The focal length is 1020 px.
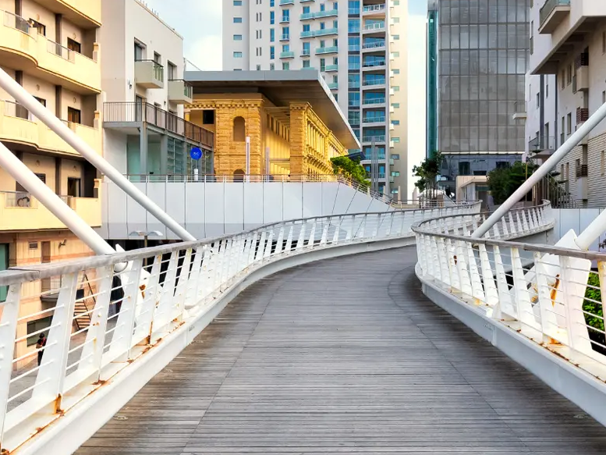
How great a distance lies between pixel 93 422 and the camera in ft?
20.5

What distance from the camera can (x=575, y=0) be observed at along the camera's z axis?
133ft

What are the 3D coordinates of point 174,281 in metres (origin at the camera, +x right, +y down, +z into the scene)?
(-1.26, 0.53, 9.93)

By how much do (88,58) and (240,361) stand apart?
29.5 metres

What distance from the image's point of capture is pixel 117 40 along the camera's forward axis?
43072 mm

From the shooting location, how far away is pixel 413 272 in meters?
23.3

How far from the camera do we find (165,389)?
26.1 ft

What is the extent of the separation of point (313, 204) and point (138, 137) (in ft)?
29.7

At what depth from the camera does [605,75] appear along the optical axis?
41269 mm

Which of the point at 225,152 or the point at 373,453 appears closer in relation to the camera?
the point at 373,453

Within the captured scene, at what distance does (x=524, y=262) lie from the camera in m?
40.7

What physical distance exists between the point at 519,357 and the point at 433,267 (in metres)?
8.10

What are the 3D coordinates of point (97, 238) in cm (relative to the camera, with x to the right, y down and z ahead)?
(-210, 11, 1042)

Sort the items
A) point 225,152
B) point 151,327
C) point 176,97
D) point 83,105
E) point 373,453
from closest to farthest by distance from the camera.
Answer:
1. point 373,453
2. point 151,327
3. point 83,105
4. point 176,97
5. point 225,152

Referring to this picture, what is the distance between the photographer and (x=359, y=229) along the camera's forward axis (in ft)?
129

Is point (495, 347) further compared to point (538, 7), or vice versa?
point (538, 7)

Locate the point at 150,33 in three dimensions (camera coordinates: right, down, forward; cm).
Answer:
(-693, -881, 4636)

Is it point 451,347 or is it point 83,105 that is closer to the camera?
point 451,347

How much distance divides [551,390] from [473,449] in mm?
2163

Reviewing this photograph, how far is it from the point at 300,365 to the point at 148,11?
39000 mm

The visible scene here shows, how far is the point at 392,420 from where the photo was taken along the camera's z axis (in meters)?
6.75

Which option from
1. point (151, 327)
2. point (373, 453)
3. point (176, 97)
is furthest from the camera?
point (176, 97)

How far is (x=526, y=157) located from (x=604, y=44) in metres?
24.4
